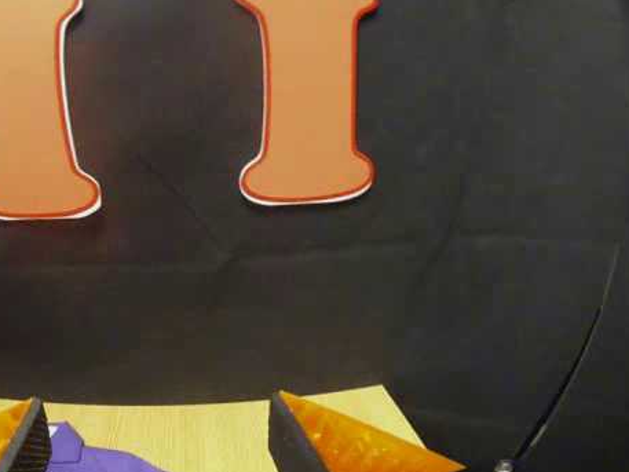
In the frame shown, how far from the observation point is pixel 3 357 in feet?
1.628

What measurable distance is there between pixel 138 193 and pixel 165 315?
0.624 ft

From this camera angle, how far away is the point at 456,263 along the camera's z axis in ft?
2.038

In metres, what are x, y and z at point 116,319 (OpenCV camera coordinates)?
(-0.245, 0.126, 0.512)

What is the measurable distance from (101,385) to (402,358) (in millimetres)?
474

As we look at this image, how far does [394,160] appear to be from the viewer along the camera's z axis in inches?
20.58

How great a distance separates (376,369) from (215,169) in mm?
452

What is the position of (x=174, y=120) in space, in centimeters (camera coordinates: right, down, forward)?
(-13.9, -13.6, 42.2)

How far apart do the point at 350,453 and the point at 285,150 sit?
1.318ft

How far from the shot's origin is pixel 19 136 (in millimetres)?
370

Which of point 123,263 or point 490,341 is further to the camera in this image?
point 490,341

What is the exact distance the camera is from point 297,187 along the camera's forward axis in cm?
49.6

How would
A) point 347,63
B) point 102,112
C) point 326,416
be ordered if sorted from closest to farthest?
1. point 326,416
2. point 102,112
3. point 347,63

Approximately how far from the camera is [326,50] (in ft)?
1.436

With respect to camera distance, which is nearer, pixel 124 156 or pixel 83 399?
pixel 124 156

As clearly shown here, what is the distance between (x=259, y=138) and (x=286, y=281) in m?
0.206

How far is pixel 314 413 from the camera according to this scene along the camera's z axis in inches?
5.36

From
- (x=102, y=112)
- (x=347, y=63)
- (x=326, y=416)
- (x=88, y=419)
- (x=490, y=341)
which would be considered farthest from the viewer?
(x=490, y=341)

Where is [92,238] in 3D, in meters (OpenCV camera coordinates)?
(-0.247, 0.005, 0.450)

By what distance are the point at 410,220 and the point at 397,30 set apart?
0.853ft

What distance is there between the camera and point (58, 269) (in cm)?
45.4

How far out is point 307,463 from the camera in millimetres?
109

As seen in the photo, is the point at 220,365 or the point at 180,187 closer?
the point at 180,187
